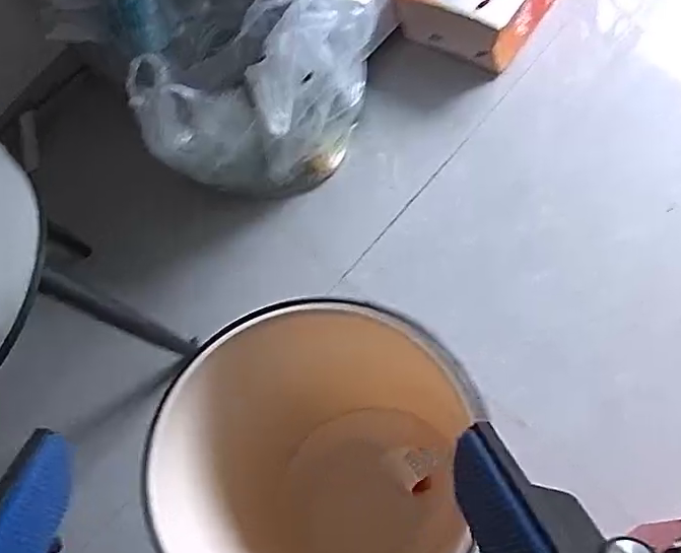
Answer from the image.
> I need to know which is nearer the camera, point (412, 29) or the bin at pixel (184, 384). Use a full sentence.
Between point (412, 29) and the bin at pixel (184, 384), the lens is nearest to the bin at pixel (184, 384).
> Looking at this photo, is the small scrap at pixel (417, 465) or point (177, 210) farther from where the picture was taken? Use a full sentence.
Of the small scrap at pixel (417, 465) and point (177, 210), the one with the larger depth is point (177, 210).
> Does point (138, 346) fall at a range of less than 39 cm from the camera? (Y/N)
N
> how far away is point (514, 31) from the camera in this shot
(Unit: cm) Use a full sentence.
The camera is separated from point (514, 31) by 93.0 cm.
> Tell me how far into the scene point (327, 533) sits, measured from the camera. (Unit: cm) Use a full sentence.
Along the camera's viewing axis, point (327, 533) is 56.8 cm out.
